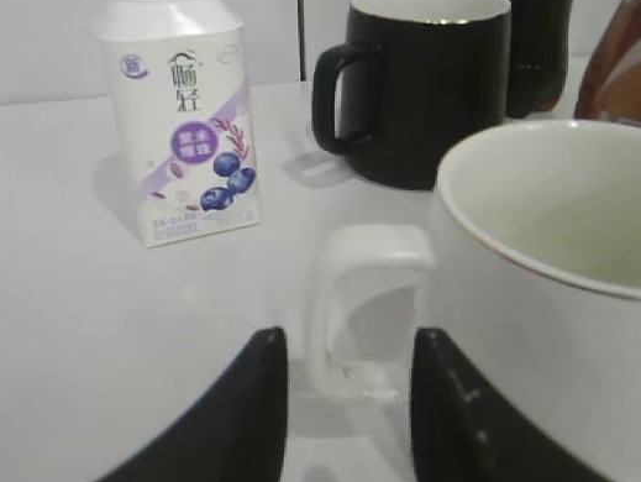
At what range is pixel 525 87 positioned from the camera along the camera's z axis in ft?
1.23

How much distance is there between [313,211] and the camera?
29.5cm

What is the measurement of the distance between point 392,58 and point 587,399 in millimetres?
195

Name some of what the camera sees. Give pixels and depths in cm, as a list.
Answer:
- cup (582, 292): 11.5 cm

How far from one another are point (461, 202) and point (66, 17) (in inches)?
13.33

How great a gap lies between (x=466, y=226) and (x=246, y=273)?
13.9 centimetres

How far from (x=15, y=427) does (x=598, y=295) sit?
6.80 inches

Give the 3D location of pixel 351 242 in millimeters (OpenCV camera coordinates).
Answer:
(7, 0, 146)

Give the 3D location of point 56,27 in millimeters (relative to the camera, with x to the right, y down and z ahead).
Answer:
(-173, -139, 398)

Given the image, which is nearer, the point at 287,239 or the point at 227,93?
the point at 227,93

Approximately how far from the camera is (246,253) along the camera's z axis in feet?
0.87

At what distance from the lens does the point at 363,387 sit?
168mm

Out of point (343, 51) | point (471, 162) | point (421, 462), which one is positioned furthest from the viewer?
point (343, 51)

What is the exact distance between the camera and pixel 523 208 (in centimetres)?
18.2

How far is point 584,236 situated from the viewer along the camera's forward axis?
0.605 ft

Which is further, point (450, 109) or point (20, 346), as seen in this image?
point (450, 109)

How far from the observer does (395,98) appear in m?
0.29

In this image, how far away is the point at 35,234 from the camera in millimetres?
283
